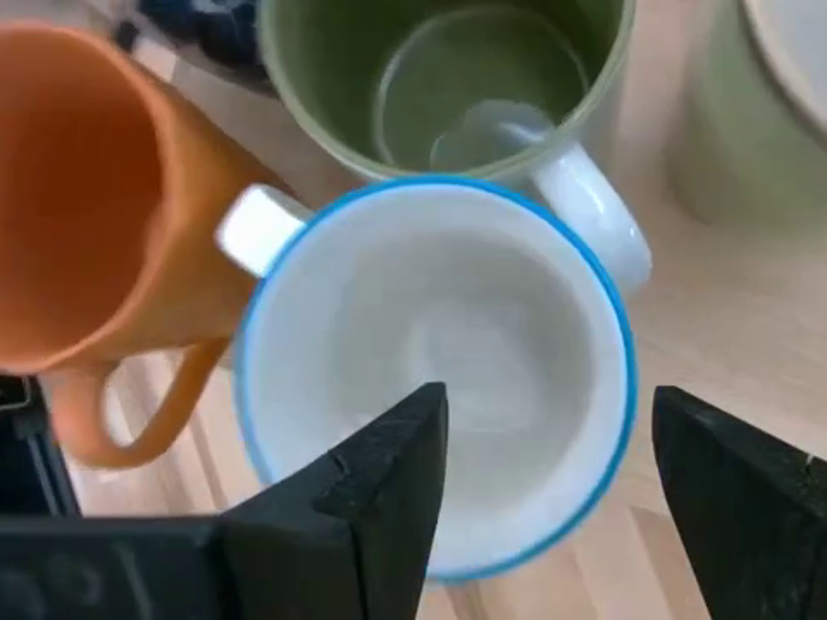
### If a text caption were centered exactly between the blue-rimmed mug at 433,283 and the orange mug at 97,178, on which side of the caption would the orange mug at 97,178 be: right or left?
left

### If a robot asked for the leftmost of the orange mug at 97,178 and the blue-rimmed mug at 433,283 picked the orange mug at 97,178, did it make a mistake?
no

### With a gradient filter shading the upper part of the frame, which of the orange mug at 97,178 or the blue-rimmed mug at 433,283 receives heavier shading?
the orange mug

